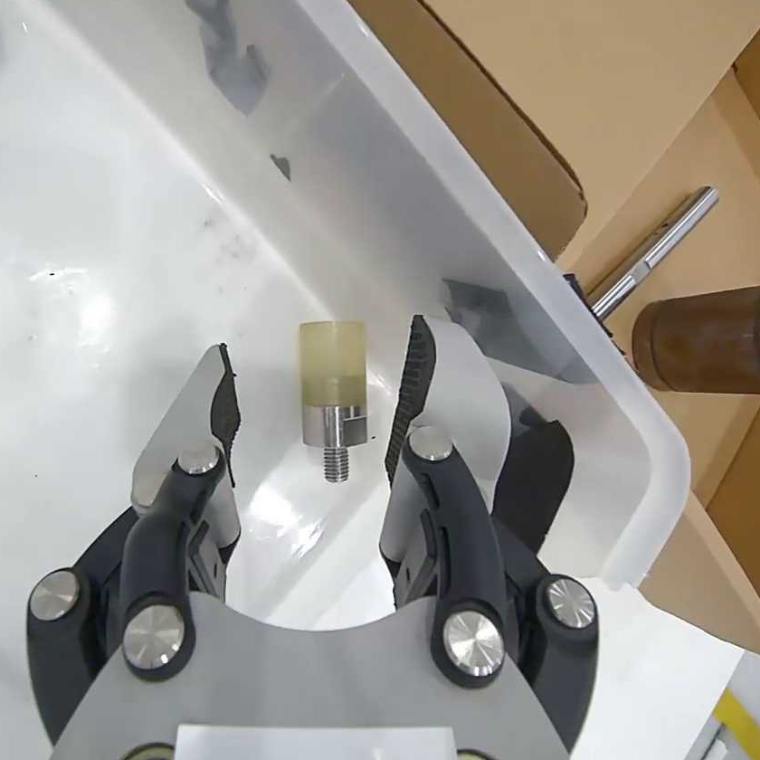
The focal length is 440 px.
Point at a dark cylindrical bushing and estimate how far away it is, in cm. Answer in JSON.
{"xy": [736, 339], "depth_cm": 19.0}
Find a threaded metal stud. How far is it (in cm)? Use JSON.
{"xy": [331, 388], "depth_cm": 15.9}
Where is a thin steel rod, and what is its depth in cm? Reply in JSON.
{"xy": [660, 249], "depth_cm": 23.6}
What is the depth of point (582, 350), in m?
0.10
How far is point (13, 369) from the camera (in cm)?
14.5
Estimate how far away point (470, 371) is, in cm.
9.7
